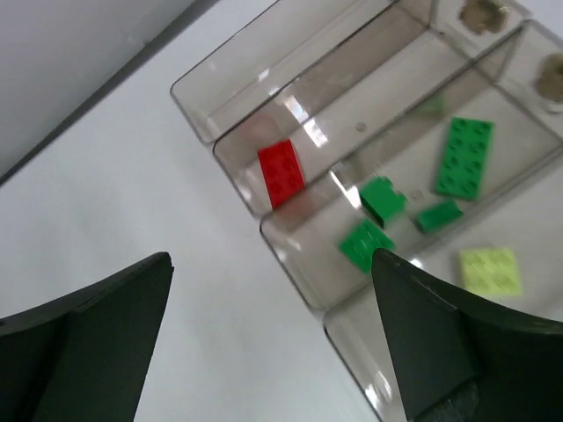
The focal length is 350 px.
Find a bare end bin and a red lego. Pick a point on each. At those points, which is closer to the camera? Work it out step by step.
Bare end bin: pixel (290, 61), depth ≈ 34.4 cm
Red lego: pixel (281, 173), depth ≈ 29.2 cm
Depths: 29.2 < 34.4
Answer: red lego
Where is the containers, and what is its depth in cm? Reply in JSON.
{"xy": [369, 115], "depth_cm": 30.5}
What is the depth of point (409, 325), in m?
0.105
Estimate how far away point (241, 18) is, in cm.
37.9
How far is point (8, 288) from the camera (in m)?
0.374
